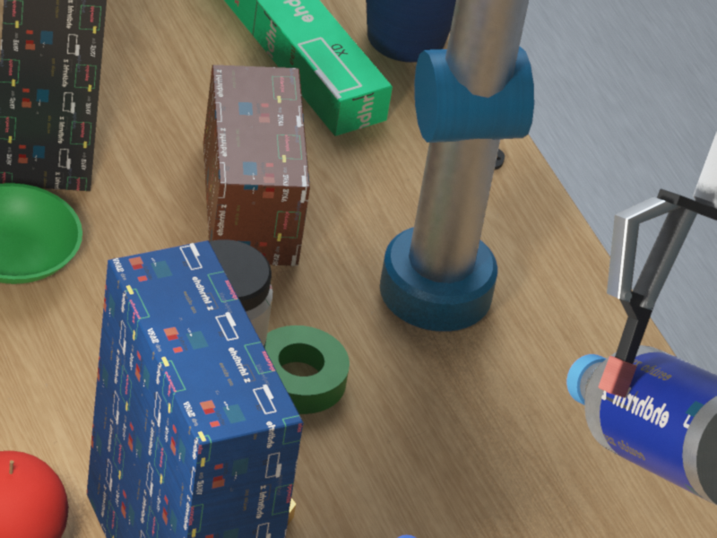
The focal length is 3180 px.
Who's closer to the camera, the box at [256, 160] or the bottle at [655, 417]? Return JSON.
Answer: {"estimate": "bottle"}
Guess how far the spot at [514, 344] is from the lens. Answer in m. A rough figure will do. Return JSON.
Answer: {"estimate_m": 2.2}
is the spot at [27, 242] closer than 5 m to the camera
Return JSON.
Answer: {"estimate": true}
